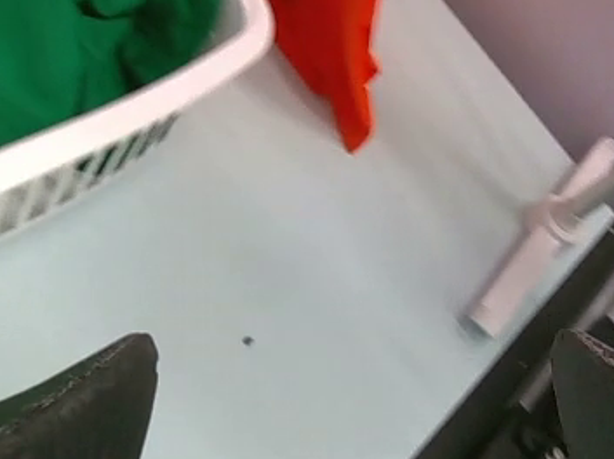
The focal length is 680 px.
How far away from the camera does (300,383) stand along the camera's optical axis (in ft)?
1.583

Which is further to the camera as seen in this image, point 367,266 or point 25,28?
point 367,266

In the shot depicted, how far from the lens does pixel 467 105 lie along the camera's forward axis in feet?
2.423

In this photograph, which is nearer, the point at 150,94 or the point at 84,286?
the point at 150,94

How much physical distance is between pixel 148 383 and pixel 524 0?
771 mm

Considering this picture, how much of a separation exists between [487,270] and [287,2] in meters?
0.318

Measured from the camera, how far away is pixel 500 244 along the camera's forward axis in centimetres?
65.5

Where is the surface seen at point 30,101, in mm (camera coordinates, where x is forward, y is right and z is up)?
(363, -141, 65)

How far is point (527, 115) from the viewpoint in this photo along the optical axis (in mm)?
788

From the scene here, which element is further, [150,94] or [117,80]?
[117,80]

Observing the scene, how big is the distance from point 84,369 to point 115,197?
381 mm

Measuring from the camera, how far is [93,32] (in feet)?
1.441

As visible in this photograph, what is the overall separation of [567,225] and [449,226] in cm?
13.1

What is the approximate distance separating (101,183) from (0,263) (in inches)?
3.18

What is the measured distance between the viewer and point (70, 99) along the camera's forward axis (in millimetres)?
375

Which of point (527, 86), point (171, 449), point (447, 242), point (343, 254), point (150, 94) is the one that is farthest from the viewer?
point (527, 86)

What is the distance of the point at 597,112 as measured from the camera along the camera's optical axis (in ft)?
2.588

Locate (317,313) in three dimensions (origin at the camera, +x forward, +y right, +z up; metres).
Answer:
(0.517, 0.009, -0.065)

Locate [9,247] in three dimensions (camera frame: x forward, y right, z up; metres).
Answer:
(0.435, -0.184, -0.012)

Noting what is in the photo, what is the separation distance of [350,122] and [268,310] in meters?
0.197

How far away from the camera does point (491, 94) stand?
0.771 meters

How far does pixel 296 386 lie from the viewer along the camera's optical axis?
1.573 ft

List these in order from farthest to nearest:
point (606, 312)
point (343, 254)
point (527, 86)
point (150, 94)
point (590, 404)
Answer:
point (527, 86), point (606, 312), point (343, 254), point (150, 94), point (590, 404)
